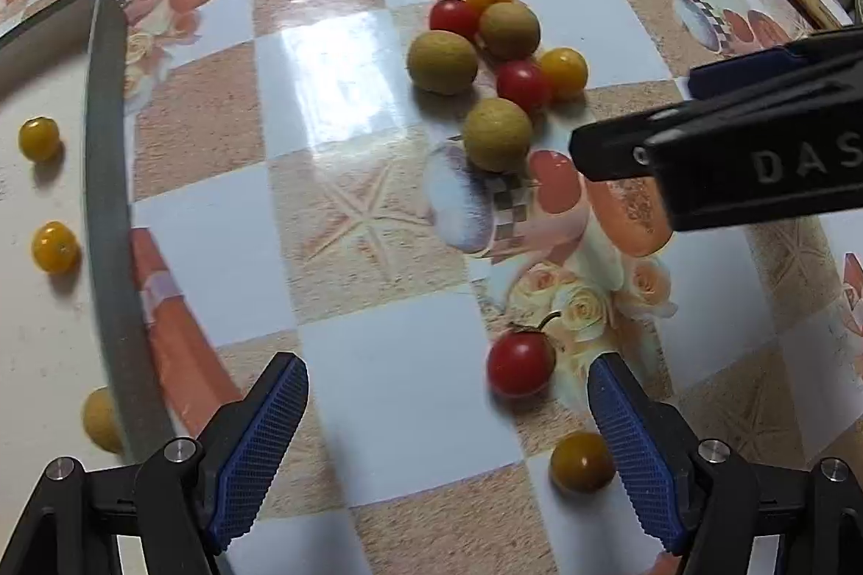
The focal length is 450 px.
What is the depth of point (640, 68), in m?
0.19
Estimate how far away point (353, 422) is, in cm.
14.2
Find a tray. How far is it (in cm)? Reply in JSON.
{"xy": [108, 177], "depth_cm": 14.2}
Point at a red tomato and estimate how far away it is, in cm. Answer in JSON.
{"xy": [520, 363], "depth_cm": 13.4}
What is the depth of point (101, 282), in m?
0.12
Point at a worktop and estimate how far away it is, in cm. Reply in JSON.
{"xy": [333, 89], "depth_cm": 17.7}
